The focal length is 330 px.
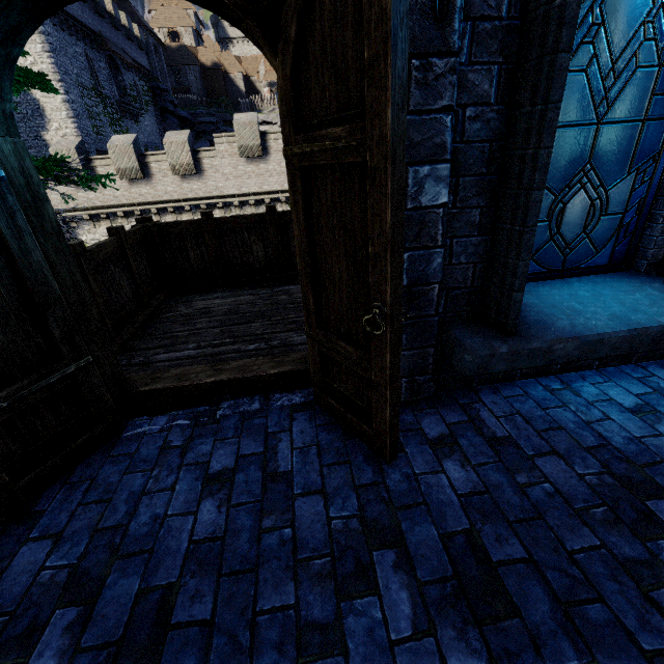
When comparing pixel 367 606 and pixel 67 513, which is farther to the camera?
pixel 67 513

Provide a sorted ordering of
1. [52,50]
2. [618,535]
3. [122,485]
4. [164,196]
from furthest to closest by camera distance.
[52,50]
[164,196]
[122,485]
[618,535]

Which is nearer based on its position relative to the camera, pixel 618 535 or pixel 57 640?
pixel 57 640

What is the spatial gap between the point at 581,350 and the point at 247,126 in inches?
835

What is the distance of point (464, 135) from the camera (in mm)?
1913

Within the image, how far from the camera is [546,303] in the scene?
2564 millimetres

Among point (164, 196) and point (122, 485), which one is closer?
point (122, 485)

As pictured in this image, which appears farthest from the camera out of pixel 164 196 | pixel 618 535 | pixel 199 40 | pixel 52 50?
pixel 199 40

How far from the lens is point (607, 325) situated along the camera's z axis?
229 centimetres

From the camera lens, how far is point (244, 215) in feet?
17.4

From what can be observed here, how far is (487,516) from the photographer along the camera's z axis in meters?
1.79

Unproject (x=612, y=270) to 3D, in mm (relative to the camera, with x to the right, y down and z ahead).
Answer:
(2460, -541, 2910)

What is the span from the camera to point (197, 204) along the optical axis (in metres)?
21.1

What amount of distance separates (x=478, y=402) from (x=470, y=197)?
151 centimetres

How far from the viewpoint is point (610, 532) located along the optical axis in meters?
1.67

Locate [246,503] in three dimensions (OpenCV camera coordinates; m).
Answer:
(-0.51, 1.01, 1.96)

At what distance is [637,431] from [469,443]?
1127 mm

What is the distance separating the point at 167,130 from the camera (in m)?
40.6

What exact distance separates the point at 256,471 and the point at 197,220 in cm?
439

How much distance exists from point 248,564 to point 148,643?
466 mm

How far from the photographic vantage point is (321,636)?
54.6 inches

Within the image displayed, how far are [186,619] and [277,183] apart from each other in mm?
22060

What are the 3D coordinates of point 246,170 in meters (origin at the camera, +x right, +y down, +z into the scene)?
(-5.19, -9.78, 20.12)
